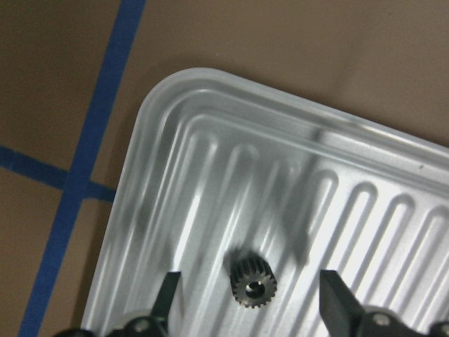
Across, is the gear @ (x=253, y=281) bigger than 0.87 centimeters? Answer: yes
